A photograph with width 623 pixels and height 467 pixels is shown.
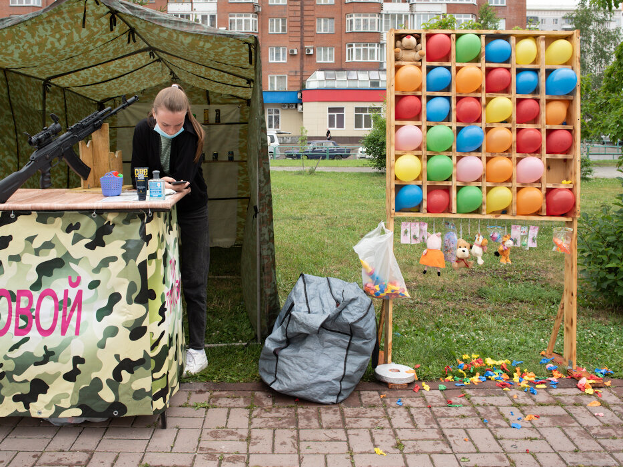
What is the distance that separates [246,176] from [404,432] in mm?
4511

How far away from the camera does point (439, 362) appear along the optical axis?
13.8ft

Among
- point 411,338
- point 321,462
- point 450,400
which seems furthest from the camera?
point 411,338

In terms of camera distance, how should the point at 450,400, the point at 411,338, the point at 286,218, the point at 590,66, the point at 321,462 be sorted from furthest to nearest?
1. the point at 590,66
2. the point at 286,218
3. the point at 411,338
4. the point at 450,400
5. the point at 321,462

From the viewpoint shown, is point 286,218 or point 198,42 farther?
point 286,218

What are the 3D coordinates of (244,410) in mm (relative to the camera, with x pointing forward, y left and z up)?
(3487, 414, -1087)

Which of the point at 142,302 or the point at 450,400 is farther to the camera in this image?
the point at 450,400

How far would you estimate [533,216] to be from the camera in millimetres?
4041

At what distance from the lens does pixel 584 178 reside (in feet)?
53.7

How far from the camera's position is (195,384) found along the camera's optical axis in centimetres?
382

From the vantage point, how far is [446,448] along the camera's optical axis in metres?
3.12

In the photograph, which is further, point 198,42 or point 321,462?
point 198,42

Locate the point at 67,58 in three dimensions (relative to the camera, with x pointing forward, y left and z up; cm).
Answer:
(461, 201, 144)

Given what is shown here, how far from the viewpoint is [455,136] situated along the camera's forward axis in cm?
398

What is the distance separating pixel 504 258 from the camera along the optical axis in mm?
4276

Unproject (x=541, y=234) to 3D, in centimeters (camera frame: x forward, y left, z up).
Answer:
(888, -354, -2)

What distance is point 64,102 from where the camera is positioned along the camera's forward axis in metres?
6.00

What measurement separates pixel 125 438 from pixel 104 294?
0.81m

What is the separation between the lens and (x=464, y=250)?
4096 millimetres

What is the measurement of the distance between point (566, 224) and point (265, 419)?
253 centimetres

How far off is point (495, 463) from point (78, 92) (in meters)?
5.58

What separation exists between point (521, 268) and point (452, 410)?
390 cm

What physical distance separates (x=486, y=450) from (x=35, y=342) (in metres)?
2.54
